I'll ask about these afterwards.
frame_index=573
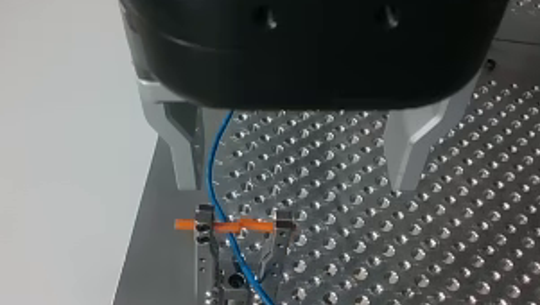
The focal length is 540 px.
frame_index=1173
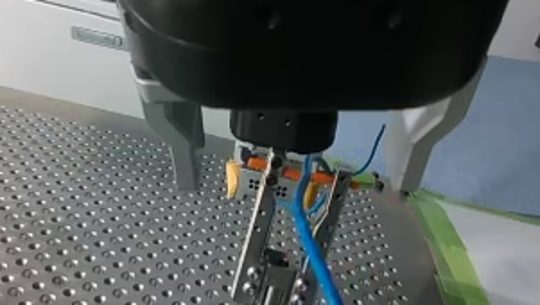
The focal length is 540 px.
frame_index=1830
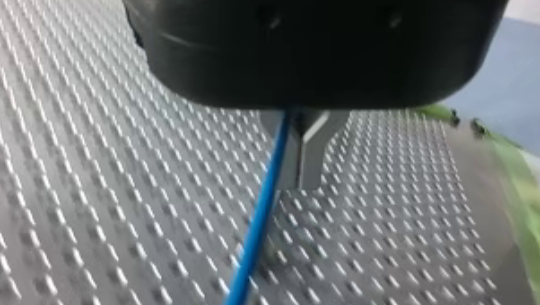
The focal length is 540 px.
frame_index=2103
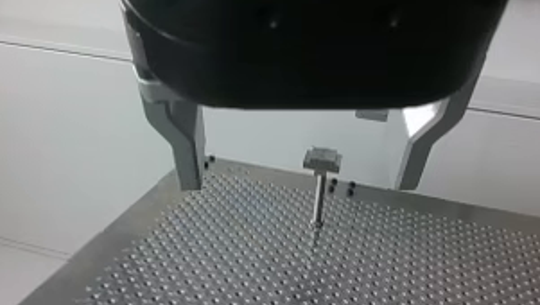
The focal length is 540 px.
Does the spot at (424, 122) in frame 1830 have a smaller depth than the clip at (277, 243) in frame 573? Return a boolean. False
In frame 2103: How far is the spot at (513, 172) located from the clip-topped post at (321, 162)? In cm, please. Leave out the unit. 79.0
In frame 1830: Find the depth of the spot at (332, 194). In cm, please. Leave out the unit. 36.1
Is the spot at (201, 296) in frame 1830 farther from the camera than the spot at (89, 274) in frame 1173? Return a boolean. False
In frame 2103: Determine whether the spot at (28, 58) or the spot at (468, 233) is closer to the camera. spot at (468, 233)
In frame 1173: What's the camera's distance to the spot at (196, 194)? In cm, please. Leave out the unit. 52.0
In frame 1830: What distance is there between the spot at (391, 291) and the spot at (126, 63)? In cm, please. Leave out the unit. 29.0
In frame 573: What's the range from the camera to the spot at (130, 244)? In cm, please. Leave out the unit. 35.3
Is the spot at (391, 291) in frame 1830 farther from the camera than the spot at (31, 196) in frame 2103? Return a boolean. False
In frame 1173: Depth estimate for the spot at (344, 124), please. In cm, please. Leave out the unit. 86.0
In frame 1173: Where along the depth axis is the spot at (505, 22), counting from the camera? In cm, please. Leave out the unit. 127.9
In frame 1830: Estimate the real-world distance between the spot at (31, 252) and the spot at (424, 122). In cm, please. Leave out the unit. 46.8
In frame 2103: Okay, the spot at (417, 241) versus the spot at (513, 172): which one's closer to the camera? spot at (417, 241)
